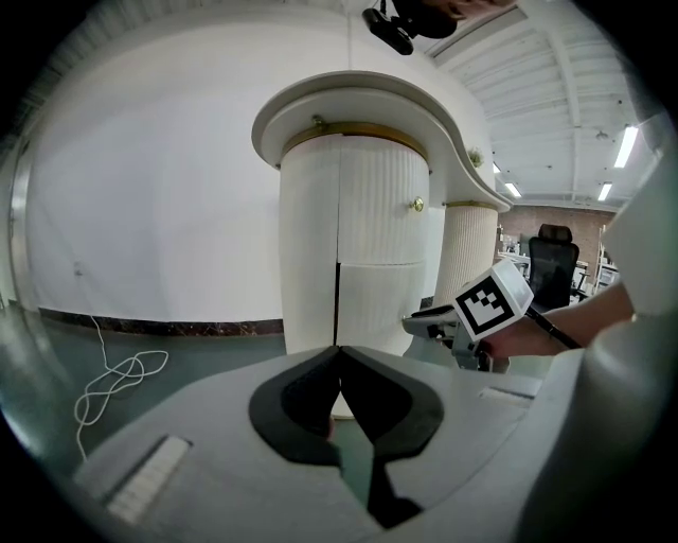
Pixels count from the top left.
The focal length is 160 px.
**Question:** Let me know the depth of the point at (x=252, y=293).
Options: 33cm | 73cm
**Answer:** 73cm

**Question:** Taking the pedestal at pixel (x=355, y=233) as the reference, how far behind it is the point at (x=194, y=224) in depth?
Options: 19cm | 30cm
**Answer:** 30cm

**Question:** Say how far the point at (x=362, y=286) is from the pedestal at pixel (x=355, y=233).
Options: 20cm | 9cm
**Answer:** 9cm

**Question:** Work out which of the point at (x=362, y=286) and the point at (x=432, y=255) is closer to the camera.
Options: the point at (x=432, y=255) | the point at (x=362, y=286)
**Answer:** the point at (x=362, y=286)

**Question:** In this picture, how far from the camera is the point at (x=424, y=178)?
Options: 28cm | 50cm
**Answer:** 28cm

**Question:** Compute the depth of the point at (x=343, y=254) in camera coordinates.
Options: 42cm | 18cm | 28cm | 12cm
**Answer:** 28cm

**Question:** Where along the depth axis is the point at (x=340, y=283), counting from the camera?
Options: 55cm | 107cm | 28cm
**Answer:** 28cm

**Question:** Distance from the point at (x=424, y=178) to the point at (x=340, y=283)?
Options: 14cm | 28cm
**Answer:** 28cm

